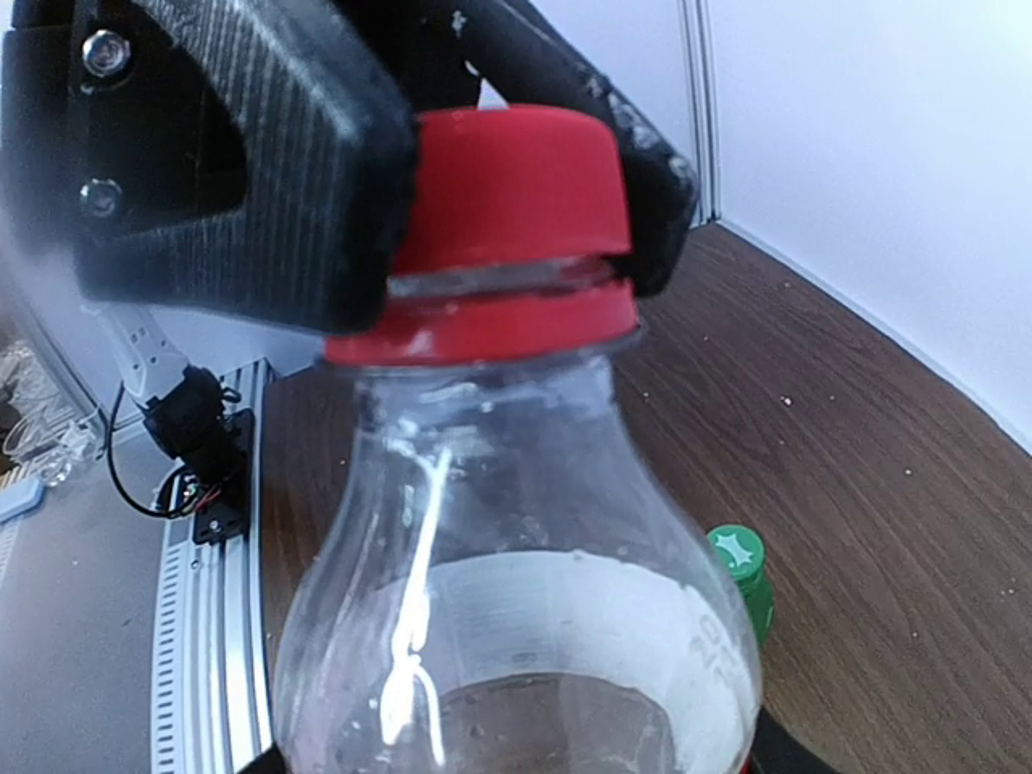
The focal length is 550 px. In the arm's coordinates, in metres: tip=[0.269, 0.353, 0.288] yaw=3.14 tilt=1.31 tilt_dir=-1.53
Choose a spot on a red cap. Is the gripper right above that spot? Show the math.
Red cap: pixel (508, 178)
Spot straight below the gripper: (532, 676)
Offset right in the image ≈ 0.012 m (measured parallel to the ground, though from here the point appears left of the landing spot)
Offset up in the image ≈ 0.015 m
Image right, in the arm's axes = (cos(yaw), sin(yaw)) = (cos(3.14), sin(3.14)) = (-1.000, 0.002)
Image up, in the arm's axes = (-sin(yaw), cos(yaw)) = (-0.002, -1.000)
Move = offset right · image right + offset up · image up = 0.012 · (-1.000, 0.002) + 0.015 · (-0.002, -1.000) = (-0.012, -0.015) m
Goal = tip + move = (0.269, 0.353) + (-0.012, -0.015) = (0.257, 0.338) m
Distance to move = √((-0.012)² + (-0.015)²) = 0.019 m
Lined up (within 0.02 m)? 0.019 < 0.02, so yes
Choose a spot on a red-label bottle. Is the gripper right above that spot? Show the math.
Red-label bottle: pixel (516, 629)
Spot straight below the gripper: (532, 676)
Offset right in the image ≈ 0.005 m (measured parallel to the ground, though from here the point appears left of the landing spot)
Offset up in the image ≈ -0.011 m (measured parallel to the ground, though from here the point appears above the landing spot)
Image right, in the arm's axes = (cos(yaw), sin(yaw)) = (cos(3.14), sin(3.14)) = (-1.000, 0.002)
Image up, in the arm's axes = (-sin(yaw), cos(yaw)) = (-0.002, -1.000)
Move = offset right · image right + offset up · image up = 0.005 · (-1.000, 0.002) + (-0.011) · (-0.002, -1.000) = (-0.005, 0.011) m
Goal = tip + move = (0.269, 0.353) + (-0.005, 0.011) = (0.264, 0.364) m
Distance to move = √((-0.005)² + 0.011²) = 0.012 m
Lined up (within 0.02 m)? 0.012 < 0.02, so yes
